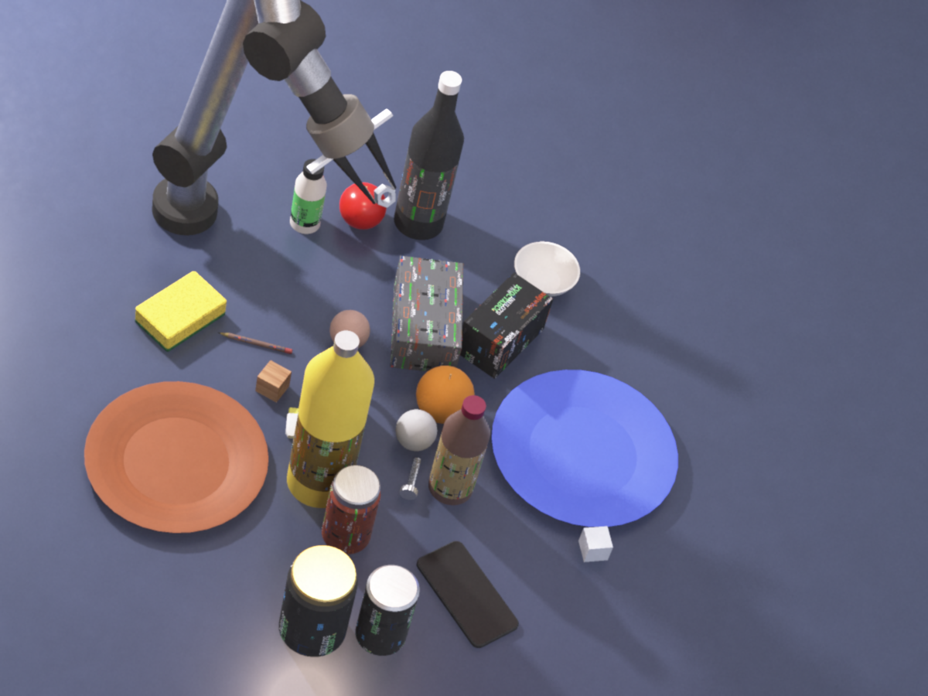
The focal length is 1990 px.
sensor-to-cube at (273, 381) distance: 2.72 meters
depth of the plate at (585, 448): 2.78 meters
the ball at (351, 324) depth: 2.77 meters
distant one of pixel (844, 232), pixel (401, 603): pixel (844, 232)
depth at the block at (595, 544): 2.65 meters
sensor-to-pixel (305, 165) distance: 2.85 meters
